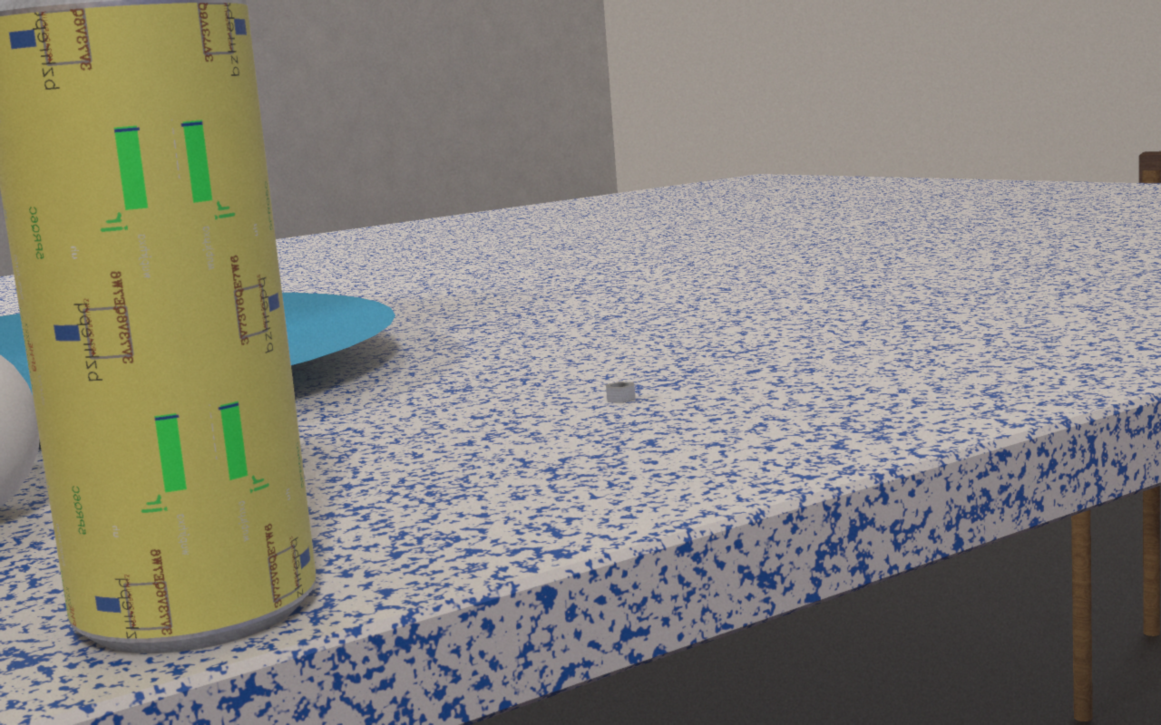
[request] How far back from the lens is the can at (153, 318)? In centimeters, please.
[reply] 28.1
[request] Figure out whether the point at (2, 94) or the nut at (620, 391) is nearer the camera.
[reply] point at (2, 94)
[request] Looking at this photo, is the point at (151, 632) or the point at (946, 511) farther from where the picture was taken?
[reply] point at (946, 511)
[request] Estimate how far from the lens the point at (208, 61) is. In centimeters, please.
[reply] 28.2
[request] Compare the depth of the point at (53, 583) and the point at (136, 399); which is closer to the camera?
[reply] point at (136, 399)
[request] what depth is the point at (85, 568) at
In centimeters, please.
[reply] 29.5
